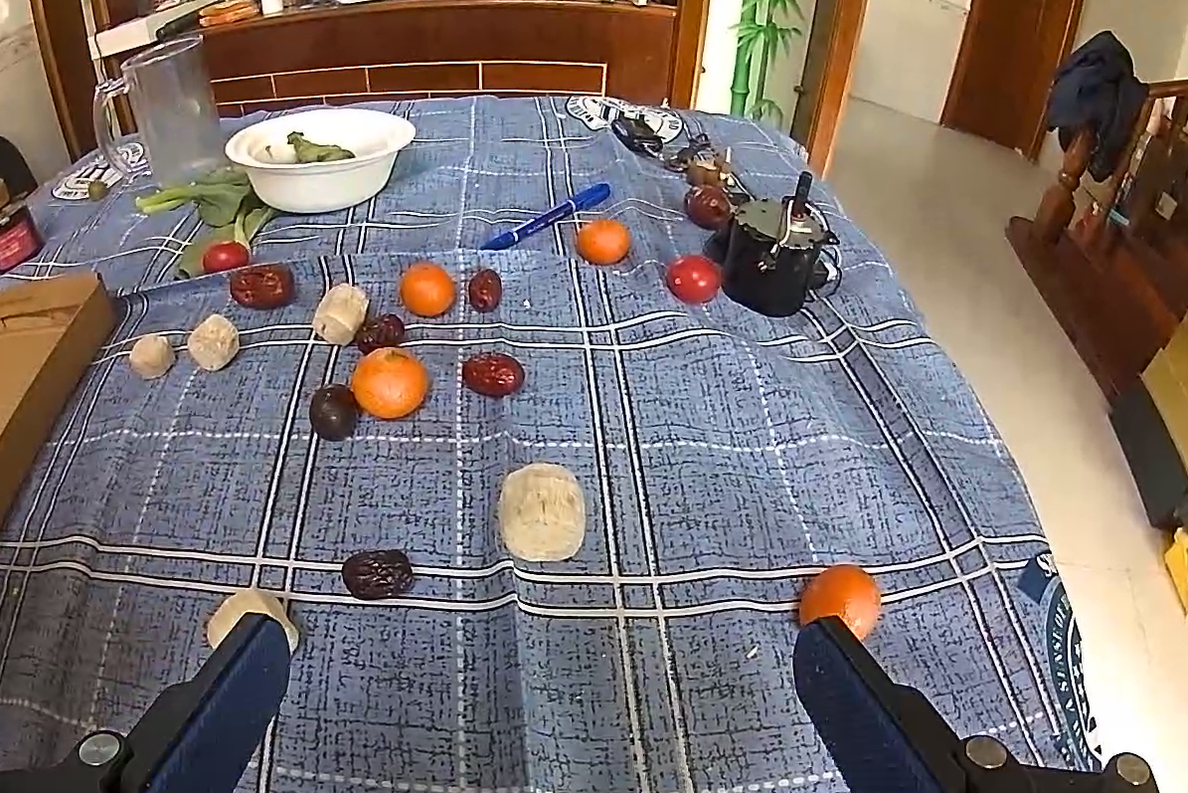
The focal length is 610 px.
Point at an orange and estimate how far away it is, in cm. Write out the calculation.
Pixel: (387, 380)
Endpoints: (357, 401), (422, 365)
Span in the image = √((422 − 357)² + (401 − 365)²) = 74 px
Physical span ≈ 3.5 cm
Distance = focal length × physical span / span in the image = 610 × 3.5 / 74 = 28.9 cm
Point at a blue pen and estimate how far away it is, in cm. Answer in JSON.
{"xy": [591, 196], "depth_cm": 44.1}
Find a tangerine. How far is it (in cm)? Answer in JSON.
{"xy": [425, 286], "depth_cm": 33.3}
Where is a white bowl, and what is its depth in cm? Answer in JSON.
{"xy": [292, 187], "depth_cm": 39.3}
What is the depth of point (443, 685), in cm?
20.6
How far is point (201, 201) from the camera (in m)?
0.45
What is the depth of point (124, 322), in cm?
34.8
